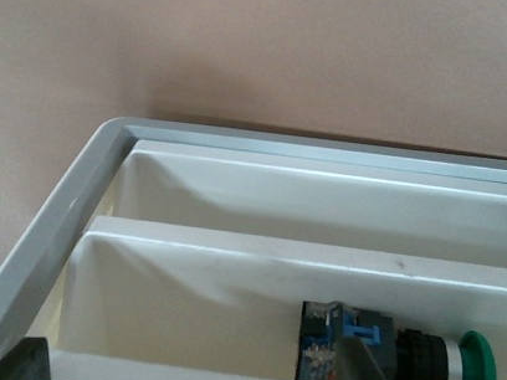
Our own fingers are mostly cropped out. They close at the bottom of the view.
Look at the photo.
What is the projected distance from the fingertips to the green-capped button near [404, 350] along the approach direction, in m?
0.031 meters

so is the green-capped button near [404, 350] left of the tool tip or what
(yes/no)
no

